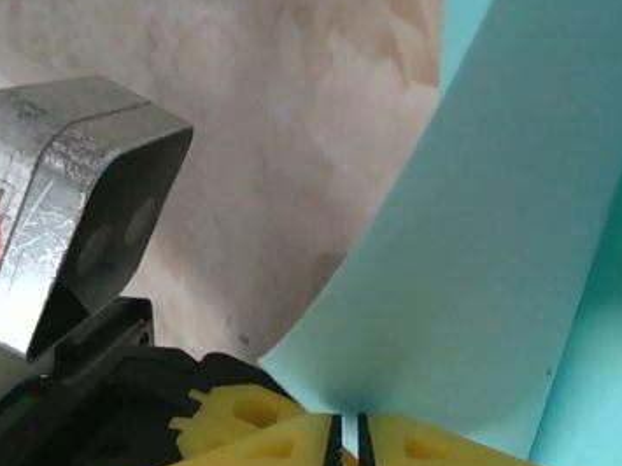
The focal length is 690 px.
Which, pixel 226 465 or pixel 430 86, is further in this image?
pixel 430 86

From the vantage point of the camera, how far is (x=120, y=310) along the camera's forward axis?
194 mm

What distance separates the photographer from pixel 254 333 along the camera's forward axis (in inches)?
8.42

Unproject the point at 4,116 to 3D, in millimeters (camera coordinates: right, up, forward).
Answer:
(-48, 18, 108)

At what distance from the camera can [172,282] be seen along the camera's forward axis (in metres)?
0.26

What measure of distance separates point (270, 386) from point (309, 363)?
7.3 centimetres

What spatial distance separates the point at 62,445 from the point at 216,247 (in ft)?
0.32

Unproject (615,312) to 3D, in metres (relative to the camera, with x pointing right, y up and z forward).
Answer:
(0.049, -0.013, 0.110)

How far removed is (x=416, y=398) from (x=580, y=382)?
0.04 metres

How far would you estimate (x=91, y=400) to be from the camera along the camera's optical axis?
0.483 ft

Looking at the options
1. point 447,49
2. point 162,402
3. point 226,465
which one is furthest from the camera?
point 162,402

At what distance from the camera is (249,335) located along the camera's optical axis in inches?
8.56

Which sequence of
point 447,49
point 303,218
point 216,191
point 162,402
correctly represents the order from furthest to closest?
1. point 216,191
2. point 303,218
3. point 162,402
4. point 447,49

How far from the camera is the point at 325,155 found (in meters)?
0.17

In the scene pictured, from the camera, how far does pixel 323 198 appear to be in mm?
174

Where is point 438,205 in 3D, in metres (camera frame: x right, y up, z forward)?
(0.015, 0.003, 0.080)

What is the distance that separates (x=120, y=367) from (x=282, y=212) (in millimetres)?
59

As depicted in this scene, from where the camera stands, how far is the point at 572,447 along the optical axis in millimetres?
122

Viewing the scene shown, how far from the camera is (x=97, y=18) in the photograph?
0.29m

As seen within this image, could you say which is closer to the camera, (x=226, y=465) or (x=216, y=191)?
(x=226, y=465)

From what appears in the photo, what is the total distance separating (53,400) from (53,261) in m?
0.05

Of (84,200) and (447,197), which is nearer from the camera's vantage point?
(447,197)

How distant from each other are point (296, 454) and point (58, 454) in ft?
0.25
